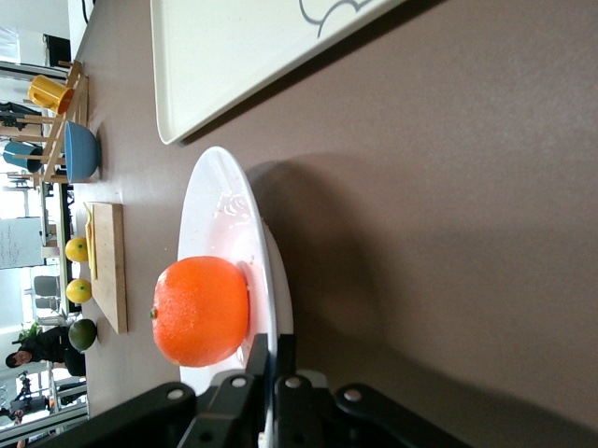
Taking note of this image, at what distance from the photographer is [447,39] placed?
14.2cm

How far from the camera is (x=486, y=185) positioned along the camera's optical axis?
13.3cm

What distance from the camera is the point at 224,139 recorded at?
30.0cm

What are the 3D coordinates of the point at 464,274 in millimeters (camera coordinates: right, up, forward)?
(64, -19, 141)

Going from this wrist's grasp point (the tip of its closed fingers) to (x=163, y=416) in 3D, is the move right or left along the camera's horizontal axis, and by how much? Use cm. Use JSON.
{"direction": "left", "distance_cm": 2.8}

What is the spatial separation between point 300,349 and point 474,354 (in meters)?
0.117

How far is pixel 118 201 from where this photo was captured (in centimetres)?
66.5

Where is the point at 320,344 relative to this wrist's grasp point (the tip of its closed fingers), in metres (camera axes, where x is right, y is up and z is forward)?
(0.022, -0.011, 0.049)

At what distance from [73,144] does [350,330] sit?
0.805m

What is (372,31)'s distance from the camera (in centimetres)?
17.2

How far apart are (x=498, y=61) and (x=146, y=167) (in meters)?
0.468

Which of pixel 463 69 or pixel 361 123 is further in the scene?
pixel 361 123

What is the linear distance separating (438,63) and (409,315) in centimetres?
10.8

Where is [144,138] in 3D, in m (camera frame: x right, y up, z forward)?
(-0.218, 0.121, 0.499)

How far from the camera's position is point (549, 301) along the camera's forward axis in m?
0.119

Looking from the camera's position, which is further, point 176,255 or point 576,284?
point 176,255

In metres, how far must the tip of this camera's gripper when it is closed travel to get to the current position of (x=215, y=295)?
0.067

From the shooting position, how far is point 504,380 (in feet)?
0.432

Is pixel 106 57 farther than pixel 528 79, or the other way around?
pixel 106 57

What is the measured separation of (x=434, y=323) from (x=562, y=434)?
2.09 inches

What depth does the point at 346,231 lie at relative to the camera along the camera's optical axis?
7.59 inches

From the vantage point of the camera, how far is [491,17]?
128 mm

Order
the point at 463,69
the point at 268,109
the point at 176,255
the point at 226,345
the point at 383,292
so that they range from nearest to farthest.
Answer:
1. the point at 463,69
2. the point at 383,292
3. the point at 226,345
4. the point at 268,109
5. the point at 176,255

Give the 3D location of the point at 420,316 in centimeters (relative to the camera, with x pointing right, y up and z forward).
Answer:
(5.2, -4.0, 15.9)

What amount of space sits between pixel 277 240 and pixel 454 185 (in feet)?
0.425

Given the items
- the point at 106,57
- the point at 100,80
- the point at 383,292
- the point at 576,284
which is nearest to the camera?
the point at 576,284

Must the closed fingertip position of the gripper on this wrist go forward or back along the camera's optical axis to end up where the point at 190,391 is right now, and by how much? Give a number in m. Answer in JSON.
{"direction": "back", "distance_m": 0.051}
